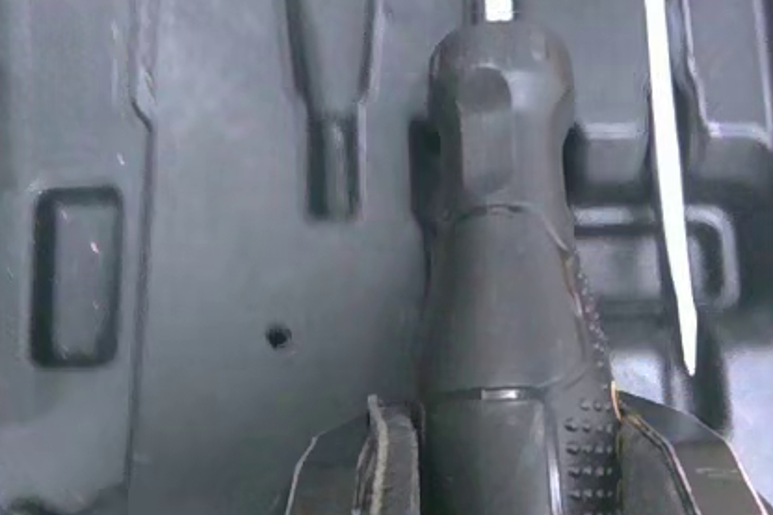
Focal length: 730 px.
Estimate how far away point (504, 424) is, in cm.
7.8
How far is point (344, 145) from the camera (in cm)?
11.1
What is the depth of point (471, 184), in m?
0.085
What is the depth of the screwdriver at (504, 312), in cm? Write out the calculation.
Actual size ≈ 2.0 cm
Edge pixels: (424, 315), (595, 309)
Size in the image = √((595 - 424)² + (315 - 309)²) = 171 px
Depth = focal length × actual size / size in the image = 730 × 2.0 / 171 = 8.5 cm
